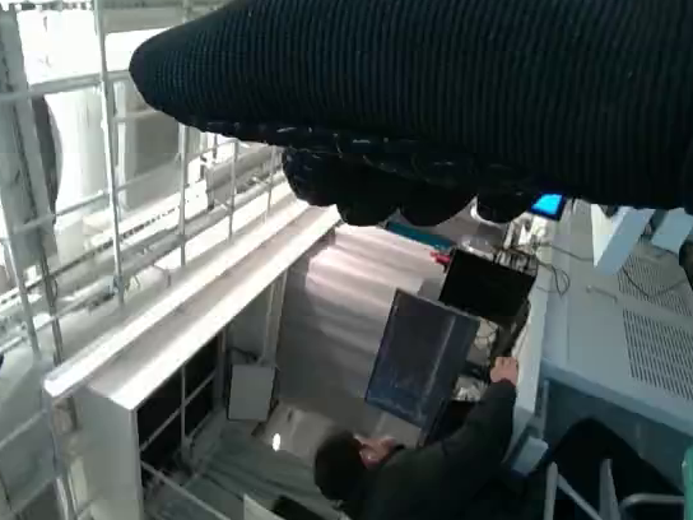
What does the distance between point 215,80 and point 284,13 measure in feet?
0.05

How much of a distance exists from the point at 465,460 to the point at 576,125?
4.130ft

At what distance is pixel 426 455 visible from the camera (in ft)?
4.05

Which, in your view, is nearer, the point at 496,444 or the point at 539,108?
the point at 539,108

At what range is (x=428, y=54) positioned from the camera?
62mm

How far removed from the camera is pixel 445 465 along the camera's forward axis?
119.3cm

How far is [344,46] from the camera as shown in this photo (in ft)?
0.21

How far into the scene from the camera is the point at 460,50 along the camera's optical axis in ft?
0.20

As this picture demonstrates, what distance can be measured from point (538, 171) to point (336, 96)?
2.8 centimetres

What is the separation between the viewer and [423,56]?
62 millimetres

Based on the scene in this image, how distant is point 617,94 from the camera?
55mm

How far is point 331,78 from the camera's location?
0.07 m

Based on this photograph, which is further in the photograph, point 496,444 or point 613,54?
point 496,444

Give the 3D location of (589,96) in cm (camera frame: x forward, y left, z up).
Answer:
(5.7, -2.7, 1.8)

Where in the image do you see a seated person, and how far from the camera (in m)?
[432,481], 1.182 m

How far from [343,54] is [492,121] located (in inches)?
0.82

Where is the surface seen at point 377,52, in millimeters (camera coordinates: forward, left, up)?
(64, -4, 26)

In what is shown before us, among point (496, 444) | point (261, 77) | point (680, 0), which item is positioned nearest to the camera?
point (680, 0)
